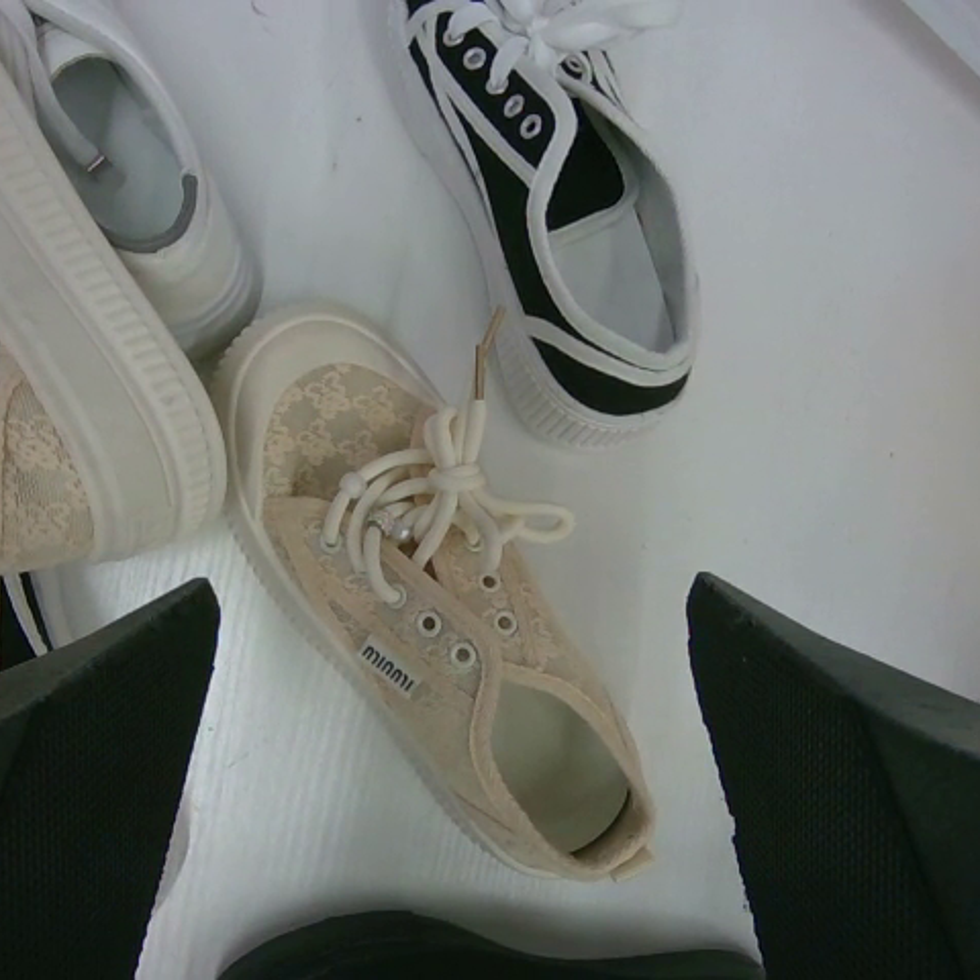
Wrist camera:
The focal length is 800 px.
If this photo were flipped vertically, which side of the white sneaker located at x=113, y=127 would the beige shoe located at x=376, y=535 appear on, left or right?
right
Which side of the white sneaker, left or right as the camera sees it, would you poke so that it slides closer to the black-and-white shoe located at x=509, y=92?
left
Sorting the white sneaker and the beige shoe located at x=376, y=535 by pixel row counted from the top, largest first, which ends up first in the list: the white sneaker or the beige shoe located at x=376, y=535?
the beige shoe
